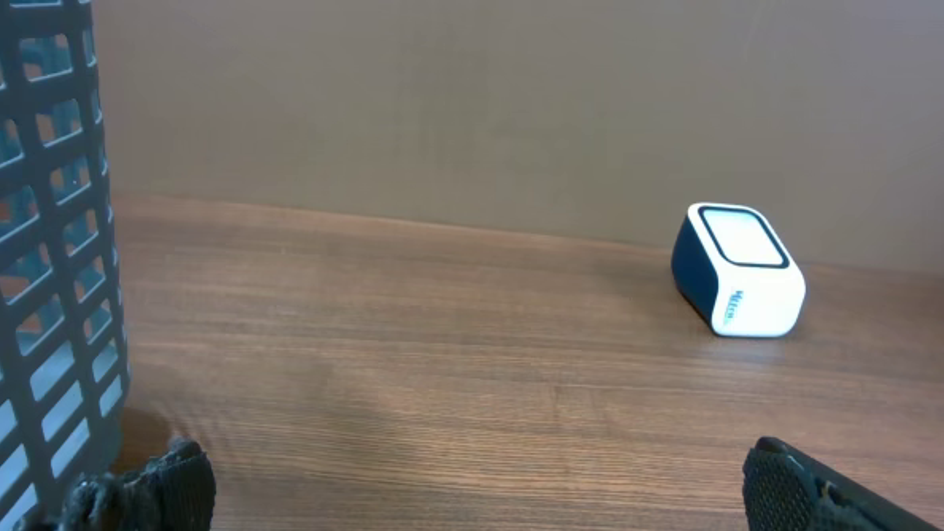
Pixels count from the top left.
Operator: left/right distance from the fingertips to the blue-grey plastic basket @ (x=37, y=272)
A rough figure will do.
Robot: 17 cm left to line up with the blue-grey plastic basket @ (x=37, y=272).
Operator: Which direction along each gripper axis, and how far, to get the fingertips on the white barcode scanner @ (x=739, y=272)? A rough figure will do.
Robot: The fingertips will meet the white barcode scanner @ (x=739, y=272) after a gripper-frame move of 23 cm right, 12 cm down and 35 cm forward.
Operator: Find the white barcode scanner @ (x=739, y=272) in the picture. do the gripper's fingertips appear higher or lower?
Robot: The gripper's fingertips are lower in the picture.
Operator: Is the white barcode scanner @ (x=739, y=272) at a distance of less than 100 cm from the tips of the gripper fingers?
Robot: Yes.
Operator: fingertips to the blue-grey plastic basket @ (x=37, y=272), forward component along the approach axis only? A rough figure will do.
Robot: Approximately 10 cm.
